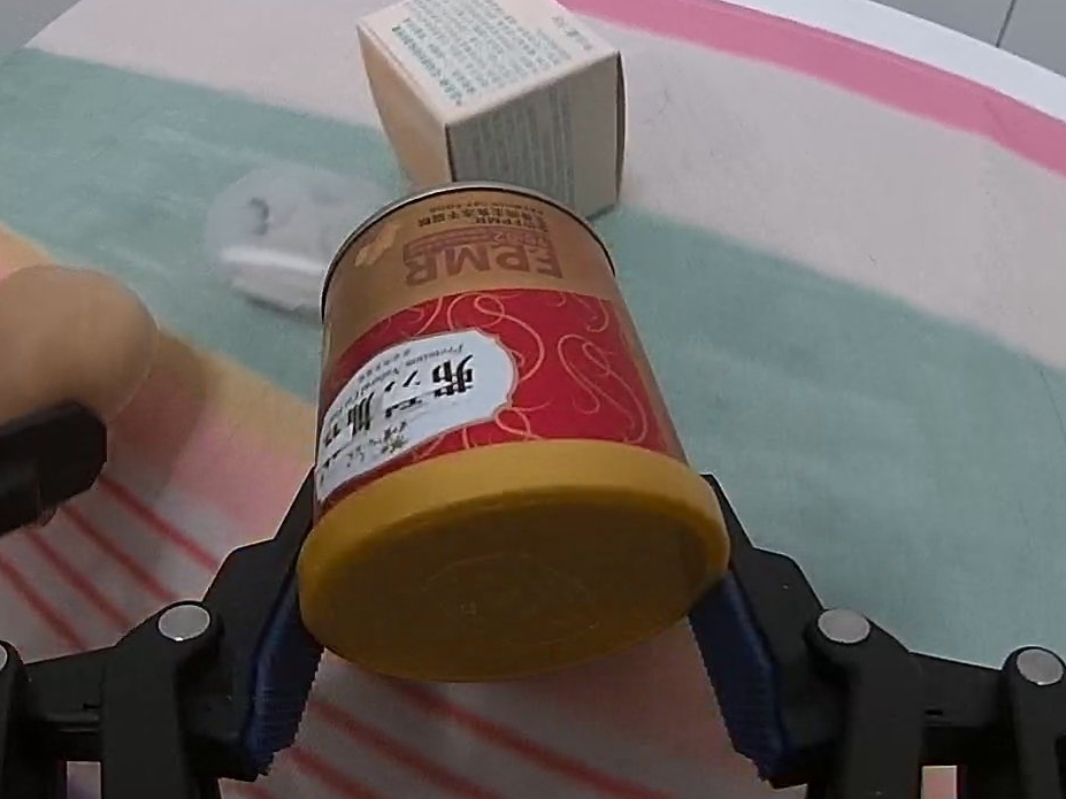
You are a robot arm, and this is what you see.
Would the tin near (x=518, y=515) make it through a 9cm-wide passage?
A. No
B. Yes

B. Yes

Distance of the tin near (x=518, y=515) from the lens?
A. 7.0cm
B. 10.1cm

A. 7.0cm

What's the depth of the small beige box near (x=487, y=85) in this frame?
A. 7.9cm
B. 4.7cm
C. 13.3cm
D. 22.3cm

C. 13.3cm

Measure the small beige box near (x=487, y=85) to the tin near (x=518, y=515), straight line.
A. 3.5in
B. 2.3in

A. 3.5in

